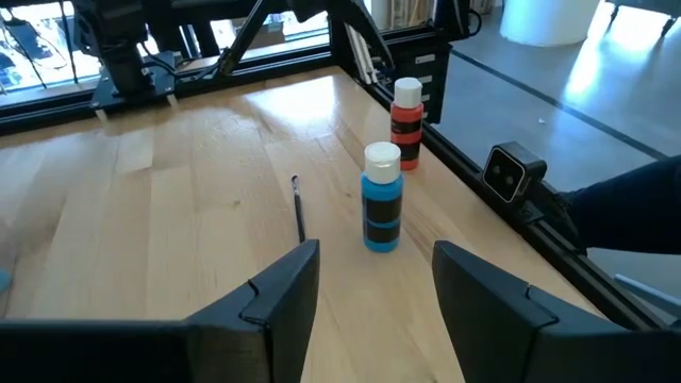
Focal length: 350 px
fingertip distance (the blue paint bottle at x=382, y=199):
6.4 inches.
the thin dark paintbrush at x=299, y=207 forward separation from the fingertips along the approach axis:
9.2 inches.
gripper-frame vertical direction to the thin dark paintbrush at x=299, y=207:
Down.
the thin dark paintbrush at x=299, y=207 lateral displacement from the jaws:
Left 2.2 inches.
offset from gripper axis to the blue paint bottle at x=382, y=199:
Right 0.8 inches, down 1.6 inches.
